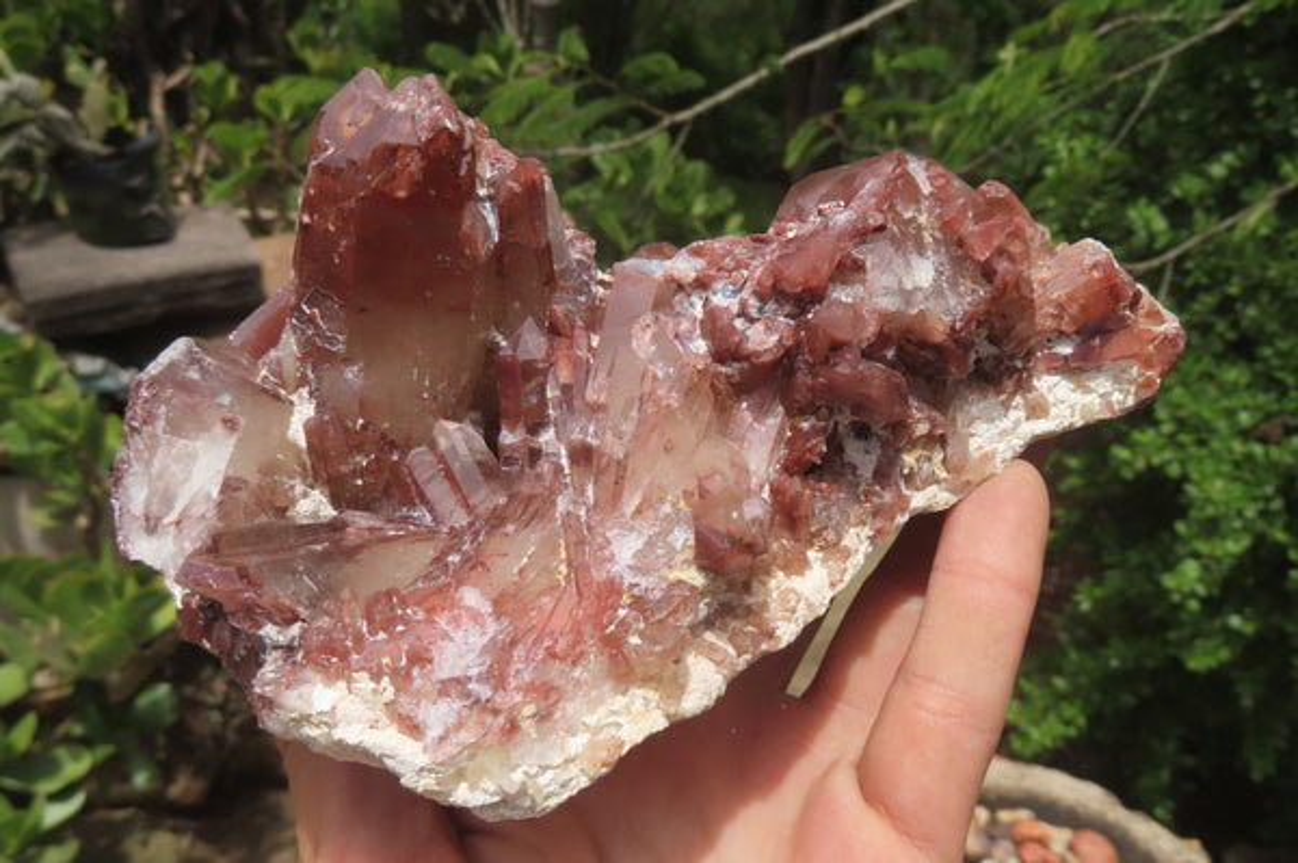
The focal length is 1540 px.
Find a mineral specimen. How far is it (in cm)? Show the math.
Location: (583, 444)
Edges: (124, 548), (1145, 297)
Apparent size = √((1145 - 124)² + (548 - 297)²) = 1051 px
Real size ≈ 16.5 cm
Distance = focal length × real size / apparent size = 1540 × 16.5 / 1051 = 24.2 cm
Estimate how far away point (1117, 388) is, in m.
0.27
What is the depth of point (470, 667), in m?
0.22
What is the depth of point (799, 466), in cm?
25.1
